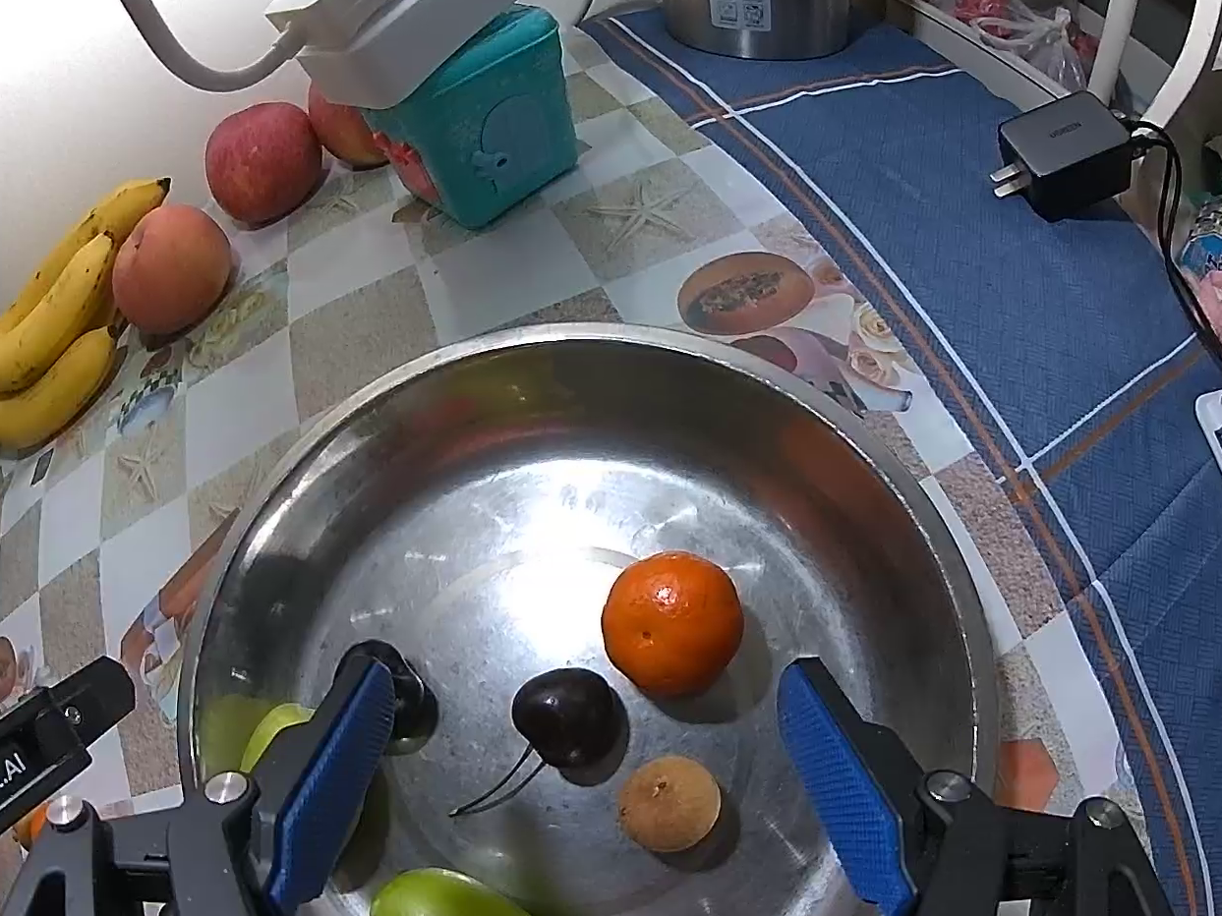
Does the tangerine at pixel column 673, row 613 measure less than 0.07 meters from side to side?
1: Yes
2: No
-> 1: Yes
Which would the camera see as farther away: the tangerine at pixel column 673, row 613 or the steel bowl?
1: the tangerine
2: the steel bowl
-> 2: the steel bowl
